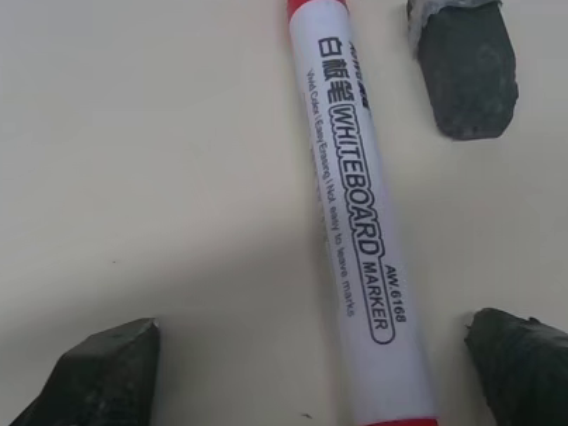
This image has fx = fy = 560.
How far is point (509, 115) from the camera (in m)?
0.119
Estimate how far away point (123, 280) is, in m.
0.112
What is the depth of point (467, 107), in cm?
11.8
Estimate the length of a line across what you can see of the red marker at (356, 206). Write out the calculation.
Actual size ~ 1.3 cm
Edges: (323, 212), (390, 200)
Size in the image = sqrt((390 - 323)**2 + (212 - 200)**2) = 68 px
